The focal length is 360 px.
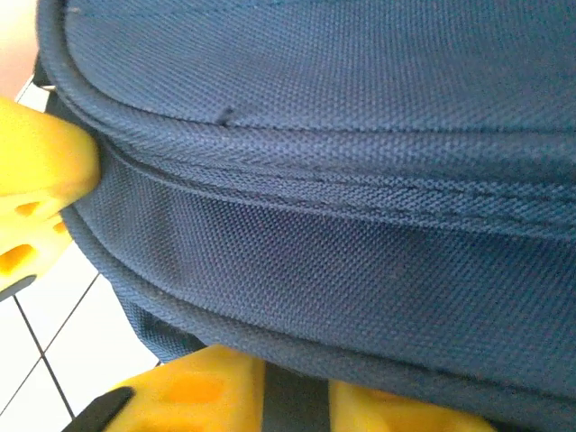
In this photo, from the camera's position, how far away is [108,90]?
0.064 metres

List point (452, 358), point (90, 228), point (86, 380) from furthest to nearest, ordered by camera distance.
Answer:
point (86, 380)
point (90, 228)
point (452, 358)

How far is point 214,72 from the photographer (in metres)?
0.062

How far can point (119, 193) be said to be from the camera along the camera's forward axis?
0.255 feet

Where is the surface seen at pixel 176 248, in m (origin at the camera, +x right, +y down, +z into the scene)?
(-0.021, 0.006, 0.066)

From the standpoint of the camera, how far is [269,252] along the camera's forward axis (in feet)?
0.202

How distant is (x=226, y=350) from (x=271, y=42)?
64 millimetres

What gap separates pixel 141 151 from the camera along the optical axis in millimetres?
68

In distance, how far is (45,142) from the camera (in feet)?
0.248

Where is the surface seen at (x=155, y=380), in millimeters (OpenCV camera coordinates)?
(-25, 31, 66)

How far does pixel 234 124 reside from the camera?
0.056 m

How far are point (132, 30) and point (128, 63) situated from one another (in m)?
0.010

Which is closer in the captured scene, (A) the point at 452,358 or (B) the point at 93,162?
(A) the point at 452,358

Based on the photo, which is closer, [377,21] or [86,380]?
[377,21]

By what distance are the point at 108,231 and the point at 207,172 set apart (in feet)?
0.095

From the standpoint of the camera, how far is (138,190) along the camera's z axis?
7.6cm

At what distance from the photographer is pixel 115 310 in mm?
269

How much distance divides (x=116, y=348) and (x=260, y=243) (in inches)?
9.76

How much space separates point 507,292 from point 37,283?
38.0 centimetres

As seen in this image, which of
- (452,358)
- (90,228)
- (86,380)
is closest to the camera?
(452,358)

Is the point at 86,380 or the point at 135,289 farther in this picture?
the point at 86,380

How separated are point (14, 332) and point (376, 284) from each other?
0.380 m

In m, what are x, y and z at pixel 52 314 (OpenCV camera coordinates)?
(-0.201, 0.084, 0.301)
